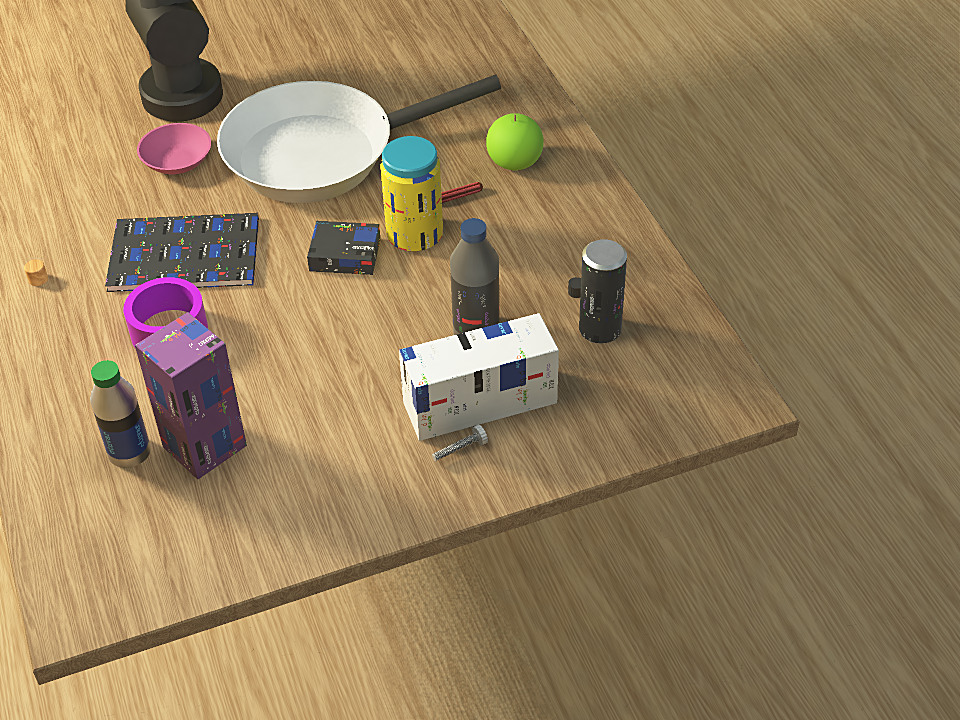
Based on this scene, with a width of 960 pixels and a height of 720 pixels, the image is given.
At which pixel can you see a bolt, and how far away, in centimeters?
(452, 448), 169.7 centimeters

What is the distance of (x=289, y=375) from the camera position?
1.799m

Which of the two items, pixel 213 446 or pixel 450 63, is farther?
pixel 450 63

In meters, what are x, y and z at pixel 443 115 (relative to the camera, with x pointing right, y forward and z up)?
(-0.053, 2.140, 0.356)

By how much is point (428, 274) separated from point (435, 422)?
0.276m

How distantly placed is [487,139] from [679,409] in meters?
0.510

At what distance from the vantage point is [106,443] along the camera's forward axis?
1.681 m

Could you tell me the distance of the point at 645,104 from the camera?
3.350 metres

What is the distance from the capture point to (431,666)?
7.772 feet

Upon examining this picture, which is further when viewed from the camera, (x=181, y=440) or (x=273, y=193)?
(x=273, y=193)

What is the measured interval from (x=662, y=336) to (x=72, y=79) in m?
1.004

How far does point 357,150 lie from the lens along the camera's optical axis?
82.01 inches

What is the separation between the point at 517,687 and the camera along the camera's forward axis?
7.678ft

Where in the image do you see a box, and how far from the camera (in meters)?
(479,376), 1.678 meters

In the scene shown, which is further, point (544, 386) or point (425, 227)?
point (425, 227)

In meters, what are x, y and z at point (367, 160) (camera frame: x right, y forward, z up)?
(-0.158, 2.068, 0.280)

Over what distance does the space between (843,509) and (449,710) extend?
2.569 feet

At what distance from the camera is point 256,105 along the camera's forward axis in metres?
2.110

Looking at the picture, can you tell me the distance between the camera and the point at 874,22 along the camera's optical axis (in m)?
3.551
